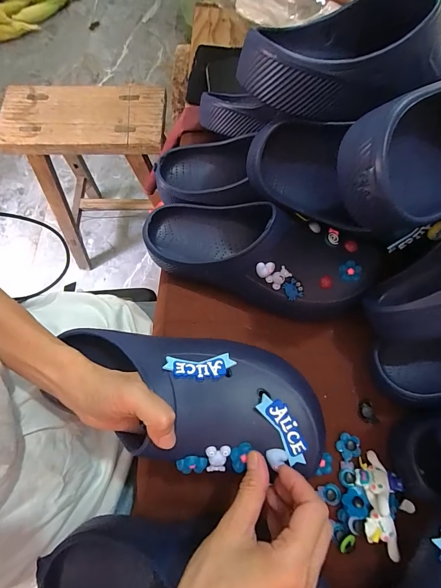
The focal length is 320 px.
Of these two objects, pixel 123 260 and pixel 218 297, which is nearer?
pixel 218 297

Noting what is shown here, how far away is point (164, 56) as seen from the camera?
1512 millimetres

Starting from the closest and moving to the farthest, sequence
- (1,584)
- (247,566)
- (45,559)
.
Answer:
1. (247,566)
2. (45,559)
3. (1,584)

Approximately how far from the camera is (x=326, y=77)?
274 mm

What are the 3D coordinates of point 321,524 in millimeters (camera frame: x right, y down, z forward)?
(68, 155, 218)

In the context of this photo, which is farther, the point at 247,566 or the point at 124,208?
the point at 124,208

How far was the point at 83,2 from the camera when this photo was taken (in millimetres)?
1764

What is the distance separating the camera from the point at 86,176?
41.51 inches

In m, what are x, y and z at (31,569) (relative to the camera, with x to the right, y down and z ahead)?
(-0.199, 0.289, 0.342)

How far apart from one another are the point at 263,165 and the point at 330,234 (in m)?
0.107

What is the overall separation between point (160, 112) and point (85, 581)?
2.518 feet

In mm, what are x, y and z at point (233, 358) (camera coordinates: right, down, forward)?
(13, 60, 303)

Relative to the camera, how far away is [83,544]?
0.959 feet

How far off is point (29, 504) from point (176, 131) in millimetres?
511

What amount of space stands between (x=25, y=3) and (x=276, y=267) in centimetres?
222.1

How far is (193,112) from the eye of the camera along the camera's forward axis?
0.490 m

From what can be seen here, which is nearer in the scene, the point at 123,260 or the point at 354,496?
the point at 354,496

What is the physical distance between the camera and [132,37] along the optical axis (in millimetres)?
1749

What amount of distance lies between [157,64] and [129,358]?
65.58 inches

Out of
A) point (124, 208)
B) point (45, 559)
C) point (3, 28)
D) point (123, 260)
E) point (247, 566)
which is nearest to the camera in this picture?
point (247, 566)

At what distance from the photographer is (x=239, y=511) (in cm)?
23.5

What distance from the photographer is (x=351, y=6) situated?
32.2 cm

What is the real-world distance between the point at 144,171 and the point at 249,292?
510mm
